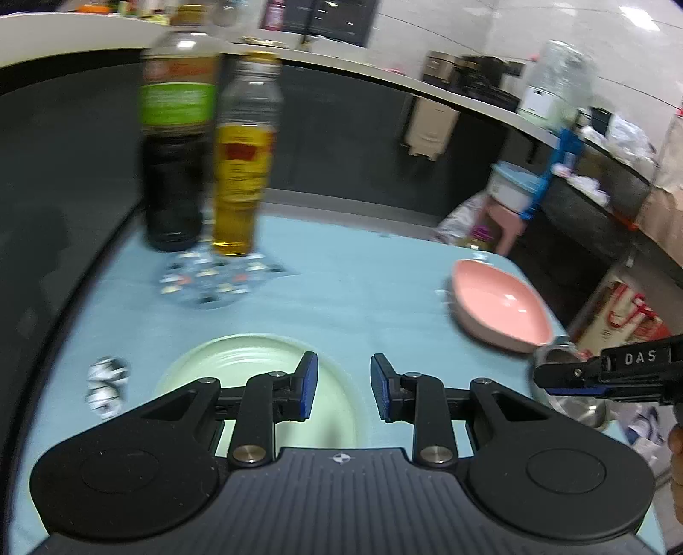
Say the depth of the spot at pixel (468, 174).
[A] 55 cm
[B] 91 cm
[C] 150 cm
[D] 33 cm
[C]
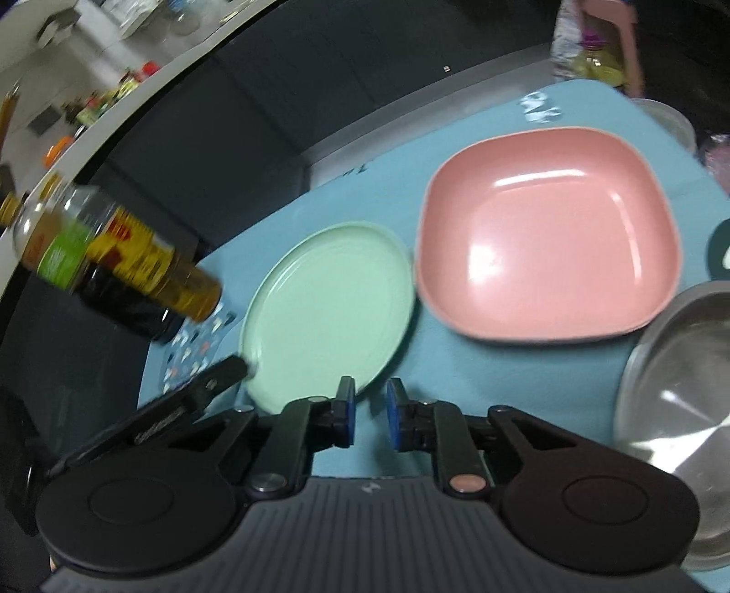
Say the depth of the spot at pixel (108, 148).
[A] 26 cm
[B] 47 cm
[C] 14 cm
[B]
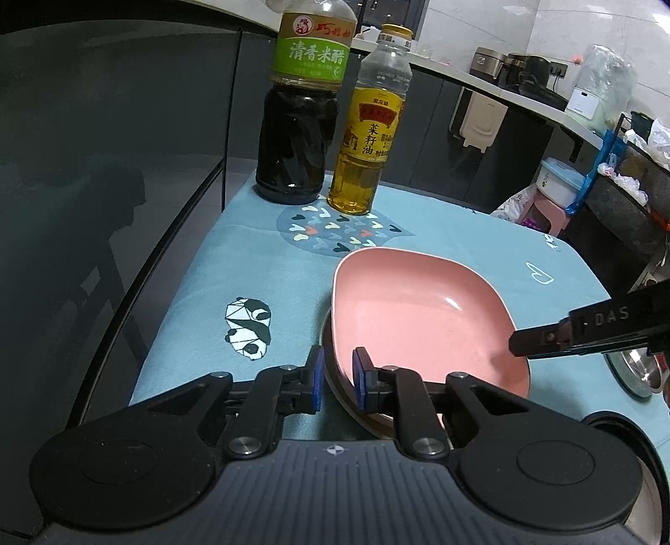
Say the depth of the spot at pixel (274, 68).
[A] 50 cm
[B] 98 cm
[C] 25 cm
[C]
